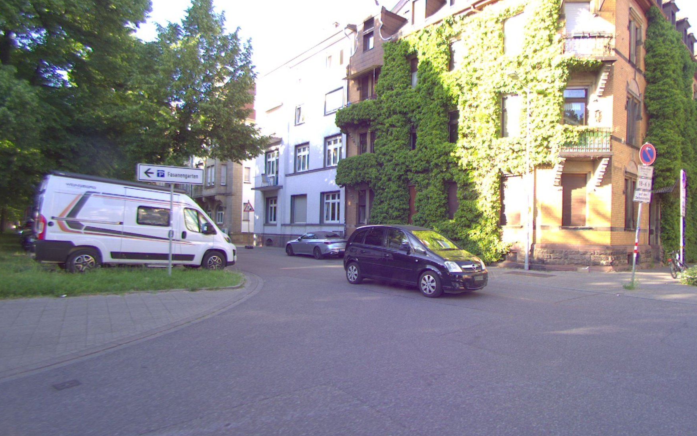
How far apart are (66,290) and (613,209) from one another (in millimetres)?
18145

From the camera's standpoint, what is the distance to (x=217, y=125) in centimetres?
1683

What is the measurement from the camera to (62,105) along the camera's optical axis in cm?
1666

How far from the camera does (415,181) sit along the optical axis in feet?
66.4

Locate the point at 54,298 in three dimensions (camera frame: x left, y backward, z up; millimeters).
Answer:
(5498, -7517, -1447)

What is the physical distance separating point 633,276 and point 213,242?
45.8 ft

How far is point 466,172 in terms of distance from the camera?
58.4 feet

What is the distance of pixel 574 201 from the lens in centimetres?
1545

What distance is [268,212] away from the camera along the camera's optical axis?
33056 mm

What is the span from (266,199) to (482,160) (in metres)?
20.5

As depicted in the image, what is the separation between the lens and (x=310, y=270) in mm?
13452

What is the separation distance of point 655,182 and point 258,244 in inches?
982

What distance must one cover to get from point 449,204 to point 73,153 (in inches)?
663

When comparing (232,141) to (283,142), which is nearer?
(232,141)

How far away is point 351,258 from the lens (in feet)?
36.4

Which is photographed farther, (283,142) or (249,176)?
(249,176)

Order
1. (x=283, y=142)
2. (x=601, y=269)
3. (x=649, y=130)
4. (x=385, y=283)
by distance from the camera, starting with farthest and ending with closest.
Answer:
(x=283, y=142) > (x=649, y=130) > (x=601, y=269) > (x=385, y=283)

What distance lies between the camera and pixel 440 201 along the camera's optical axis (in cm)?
1893

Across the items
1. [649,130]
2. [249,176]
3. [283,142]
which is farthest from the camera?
[249,176]

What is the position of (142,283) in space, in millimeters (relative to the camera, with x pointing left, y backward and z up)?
(4617, -8935, -1410)

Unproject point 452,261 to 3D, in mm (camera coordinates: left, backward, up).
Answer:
(-2302, -8567, -924)

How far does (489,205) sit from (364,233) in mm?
8357

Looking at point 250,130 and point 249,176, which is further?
point 249,176
